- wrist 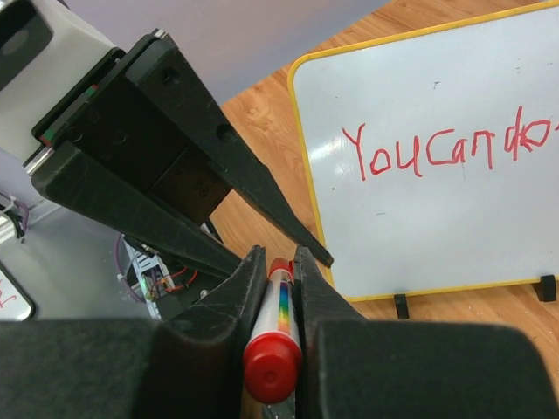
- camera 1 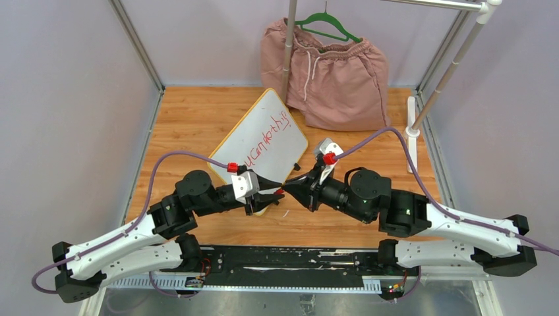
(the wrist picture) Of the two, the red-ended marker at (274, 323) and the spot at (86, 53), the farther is the spot at (86, 53).
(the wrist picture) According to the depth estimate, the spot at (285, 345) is 7.1 cm from the camera.
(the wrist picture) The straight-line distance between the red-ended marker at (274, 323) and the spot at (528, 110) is 36.1 cm.
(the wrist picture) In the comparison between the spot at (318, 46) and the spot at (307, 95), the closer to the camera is the spot at (307, 95).
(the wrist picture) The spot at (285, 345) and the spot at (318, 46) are 77.9 cm apart.
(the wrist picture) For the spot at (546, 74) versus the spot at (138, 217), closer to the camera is the spot at (138, 217).
